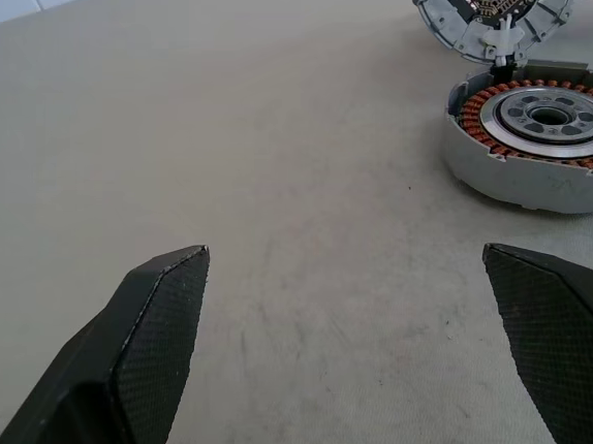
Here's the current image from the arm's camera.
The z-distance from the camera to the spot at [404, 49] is 307 mm.
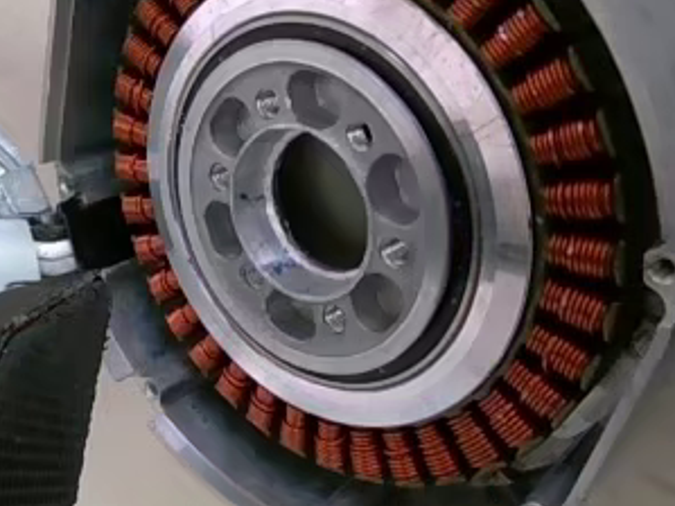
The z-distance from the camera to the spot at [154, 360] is 138 mm.
